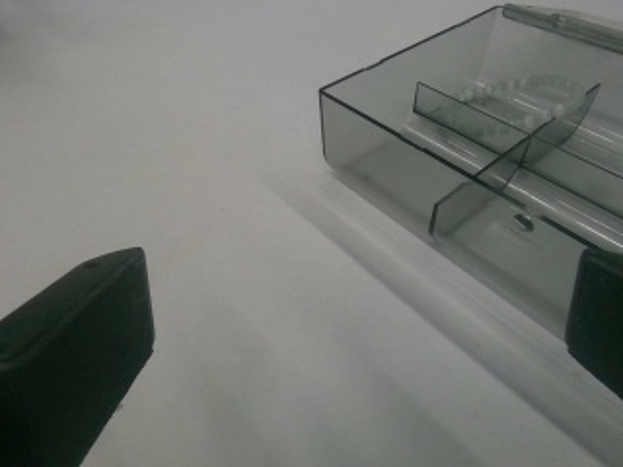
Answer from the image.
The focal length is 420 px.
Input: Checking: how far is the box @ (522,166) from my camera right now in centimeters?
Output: 18.4
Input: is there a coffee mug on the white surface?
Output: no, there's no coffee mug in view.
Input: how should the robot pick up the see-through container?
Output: gently by a side wall, keeping it level
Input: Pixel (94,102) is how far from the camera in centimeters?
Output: 25.2
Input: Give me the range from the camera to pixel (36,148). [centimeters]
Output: 22.3
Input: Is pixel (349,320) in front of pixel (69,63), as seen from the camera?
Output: Yes
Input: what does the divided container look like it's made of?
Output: clear, smoky plastic
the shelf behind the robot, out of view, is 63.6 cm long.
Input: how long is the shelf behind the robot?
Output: the shelf behind the robot is 63.6 cm long.
